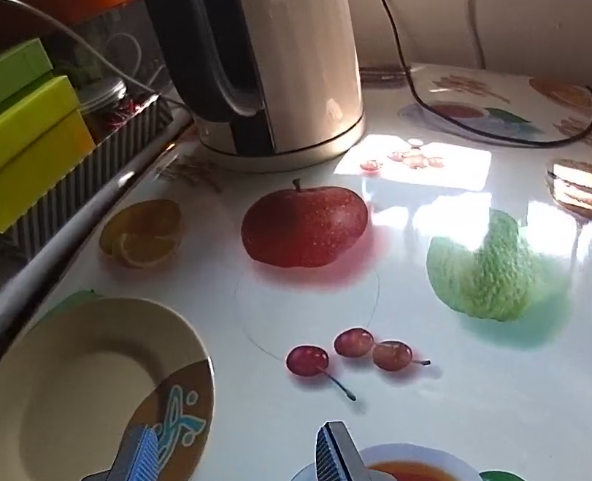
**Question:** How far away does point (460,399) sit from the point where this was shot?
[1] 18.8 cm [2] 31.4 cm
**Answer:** 1

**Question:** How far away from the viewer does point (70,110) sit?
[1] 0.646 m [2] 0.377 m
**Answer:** 2

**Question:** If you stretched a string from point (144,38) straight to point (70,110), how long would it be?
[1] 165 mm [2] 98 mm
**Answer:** 1

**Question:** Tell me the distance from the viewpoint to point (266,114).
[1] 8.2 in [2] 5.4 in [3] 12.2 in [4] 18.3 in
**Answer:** 3

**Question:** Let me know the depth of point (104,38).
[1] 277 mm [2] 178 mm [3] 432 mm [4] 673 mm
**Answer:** 3

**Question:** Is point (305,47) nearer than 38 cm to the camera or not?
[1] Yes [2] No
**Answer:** 1

